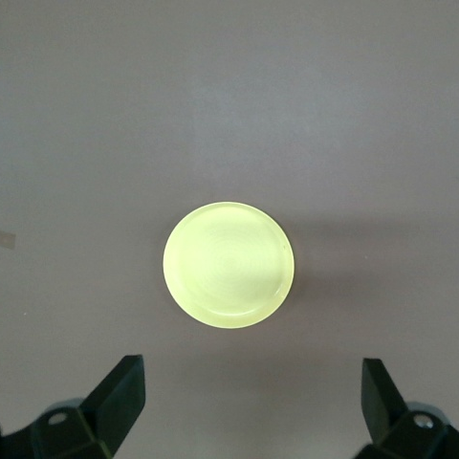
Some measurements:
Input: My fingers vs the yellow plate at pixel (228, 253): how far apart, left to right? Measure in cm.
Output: It's 6.2 cm left.
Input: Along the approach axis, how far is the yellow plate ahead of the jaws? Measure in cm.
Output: 37.4 cm ahead.
